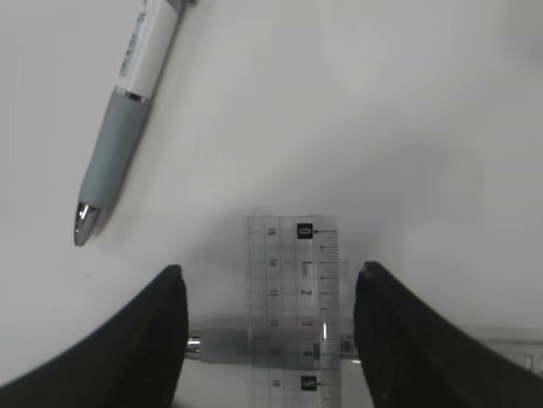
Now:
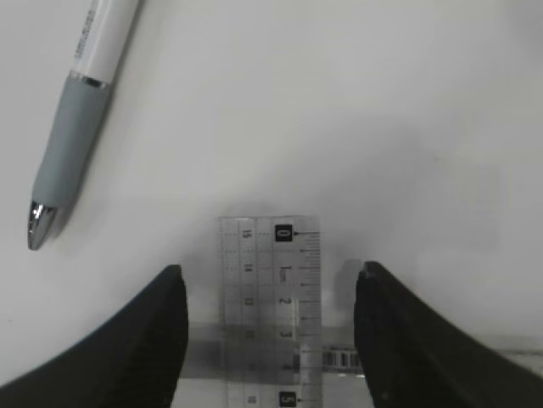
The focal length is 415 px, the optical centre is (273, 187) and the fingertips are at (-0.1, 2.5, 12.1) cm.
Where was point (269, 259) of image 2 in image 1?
[291, 254]
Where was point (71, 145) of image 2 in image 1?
[114, 153]
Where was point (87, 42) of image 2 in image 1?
[131, 62]
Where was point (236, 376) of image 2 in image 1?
[261, 362]
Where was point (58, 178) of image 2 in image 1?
[102, 181]
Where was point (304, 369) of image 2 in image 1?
[323, 355]
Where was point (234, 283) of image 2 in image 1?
[260, 276]
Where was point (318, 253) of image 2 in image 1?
[336, 249]
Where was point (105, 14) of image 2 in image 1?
[147, 36]
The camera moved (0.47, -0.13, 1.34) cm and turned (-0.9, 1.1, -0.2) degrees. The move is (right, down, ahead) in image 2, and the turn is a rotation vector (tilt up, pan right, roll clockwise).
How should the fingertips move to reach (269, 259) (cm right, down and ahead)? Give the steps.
In image 1: (291, 254)
Lens distortion: small
With the camera's turn undone = (291, 254) rotated by (0.9, -1.1, 0.2) degrees = (283, 247)
Shift in x = 283 - 269 = 14 px
Pixels from centre = 283 - 273 = 10 px
Depth = (focal length × move right - pixels from centre × move ahead) / shift = (415 × 0.47 - 10 × 1.34) / 14 = (195.05 - 13.4) / 14 = 181.65 / 14 = 13.0 cm
Right of the camera = (x - centre x) × depth / focal length = (269 - 273) × 13.0 / 415 = -0.1 cm
Down from the camera = (y - centre y) × depth / focal length = (259 - 187) × 13.0 / 415 = 2.3 cm
Offset = (right, down, depth) - fingertips = (-0.1, 2.3, 13.0) - (-0.1, 2.5, 12.1) = (0.0, -0.2, 0.9) cm
Would closing now pinch that exact spot? maybe
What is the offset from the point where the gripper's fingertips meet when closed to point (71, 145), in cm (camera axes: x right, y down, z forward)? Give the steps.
In image 1: (114, 153)
Lens distortion: small
With the camera's turn undone = (114, 153) rotated by (0.9, -1.1, 0.2) degrees = (105, 146)
Shift in x = 105 - 71 = 34 px
Pixels from centre = 105 - 273 = -168 px
Depth = (focal length × move right - pixels from centre × move ahead) / shift = (415 × 0.47 - (-168) × 1.34) / 34 = (195.05 - (-225.12)) / 34 = 420.17 / 34 = 12.4 cm
Right of the camera = (x - centre x) × depth / focal length = (71 - 273) × 12.4 / 415 = -6.0 cm
Down from the camera = (y - centre y) × depth / focal length = (145 - 187) × 12.4 / 415 = -1.3 cm
Offset = (right, down, depth) - fingertips = (-6.0, -1.3, 12.4) - (-0.1, 2.5, 12.1) = (-5.9, -3.8, 0.3) cm
Would closing now pinch that exact spot? no
